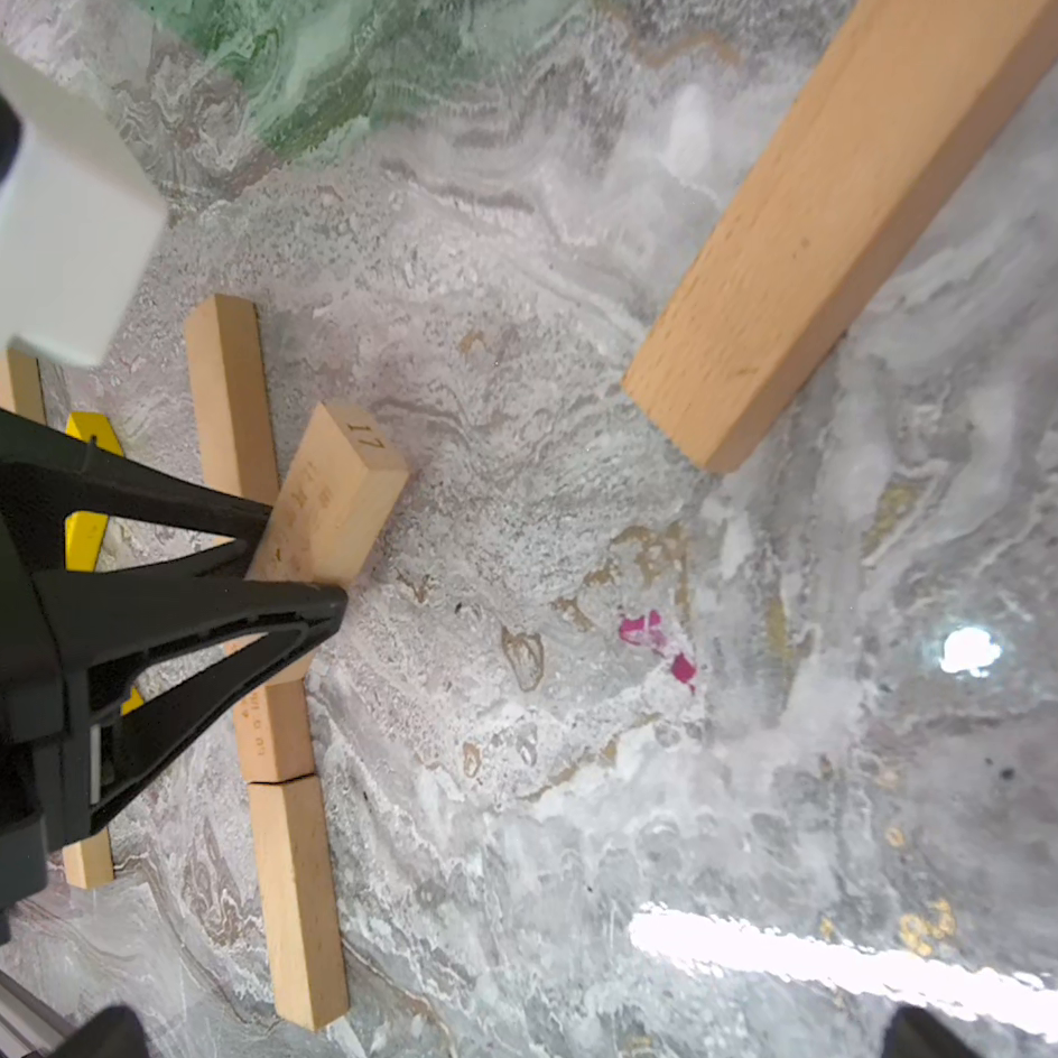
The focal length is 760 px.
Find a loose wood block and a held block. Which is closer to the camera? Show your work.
Loose wood block: pixel (848, 196), depth ≈ 11.5 cm
Held block: pixel (342, 475), depth ≈ 18.2 cm
Compare the depths: 11.5 < 18.2
Closer: loose wood block
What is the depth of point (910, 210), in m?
0.11
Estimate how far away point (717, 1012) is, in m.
0.16
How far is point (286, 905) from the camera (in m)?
0.25
